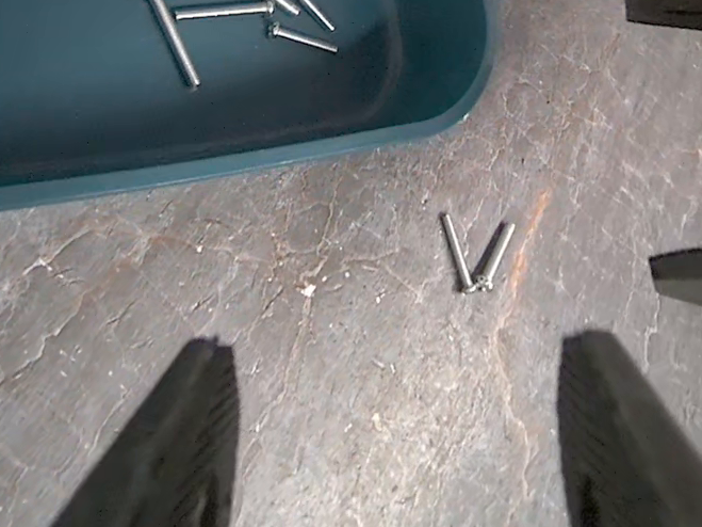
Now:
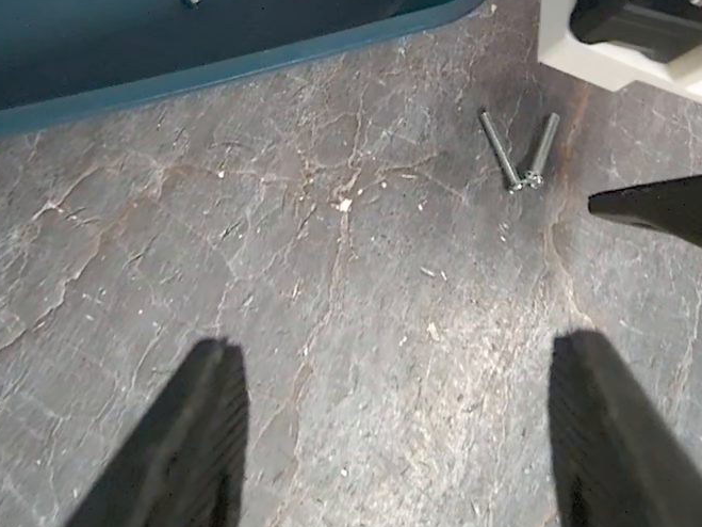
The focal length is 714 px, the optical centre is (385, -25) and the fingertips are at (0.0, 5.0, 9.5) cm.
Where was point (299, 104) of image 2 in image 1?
[278, 189]
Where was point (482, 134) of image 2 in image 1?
[442, 235]
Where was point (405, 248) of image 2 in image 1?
[359, 337]
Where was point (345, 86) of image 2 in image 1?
[322, 177]
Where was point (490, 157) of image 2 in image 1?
[447, 258]
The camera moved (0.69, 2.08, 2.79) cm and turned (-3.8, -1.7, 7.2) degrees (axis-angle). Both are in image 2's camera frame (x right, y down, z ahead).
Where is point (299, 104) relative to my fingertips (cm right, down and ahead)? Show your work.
In image 1: (278, 189)
Lens distortion: small, but non-square pixels can throw off triangulation
Depth by eye ≈ 27.2 cm
Right of the camera ≈ -3.3 cm
Down from the camera ≈ 4.6 cm
From the fingertips = (right, down, depth) − fingertips = (-3.3, 4.6, 27.2) − (0.0, 5.0, 9.5) = (-3.3, -0.4, 17.7) cm
Would closing now pinch that exact spot? no
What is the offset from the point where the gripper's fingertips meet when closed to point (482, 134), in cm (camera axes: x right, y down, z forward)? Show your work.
In image 1: (442, 235)
Lens distortion: small, but non-square pixels can throw off triangulation
Depth by eye ≈ 30.0 cm
Right of the camera ≈ 4.1 cm
Down from the camera ≈ 6.2 cm
From the fingertips = (right, down, depth) − fingertips = (4.1, 6.2, 30.0) − (0.0, 5.0, 9.5) = (4.1, 1.2, 20.5) cm
Would closing now pinch that exact spot? no
